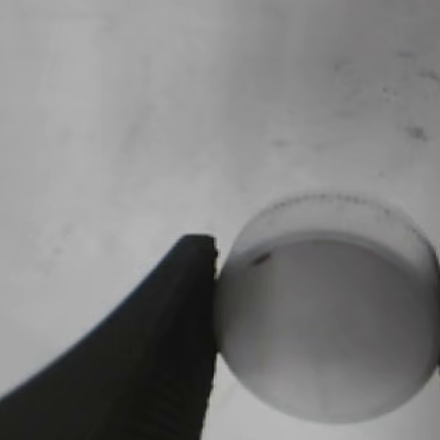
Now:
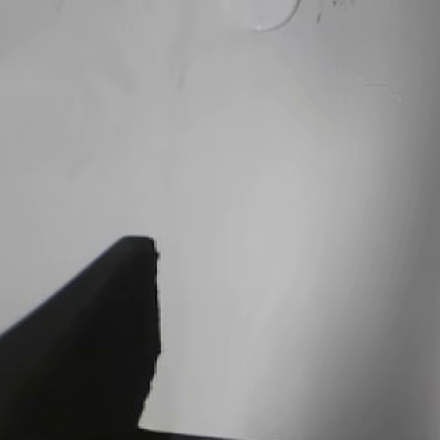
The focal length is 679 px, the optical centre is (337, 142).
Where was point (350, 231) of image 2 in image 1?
out of view
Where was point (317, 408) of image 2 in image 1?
out of view
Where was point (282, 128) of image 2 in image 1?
out of view
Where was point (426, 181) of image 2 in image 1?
out of view
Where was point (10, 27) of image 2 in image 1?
out of view
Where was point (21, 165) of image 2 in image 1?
out of view
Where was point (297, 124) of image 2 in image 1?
out of view
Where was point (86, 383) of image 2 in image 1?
on the gripper
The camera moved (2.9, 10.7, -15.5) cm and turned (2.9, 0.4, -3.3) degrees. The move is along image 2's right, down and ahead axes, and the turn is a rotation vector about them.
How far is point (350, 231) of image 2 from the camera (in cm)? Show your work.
Match in image 1: out of view, so can't triangulate
Depth ≈ 34.8 cm
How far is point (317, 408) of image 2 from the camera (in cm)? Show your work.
Match in image 1: out of view, so can't triangulate
Depth ≈ 36.2 cm
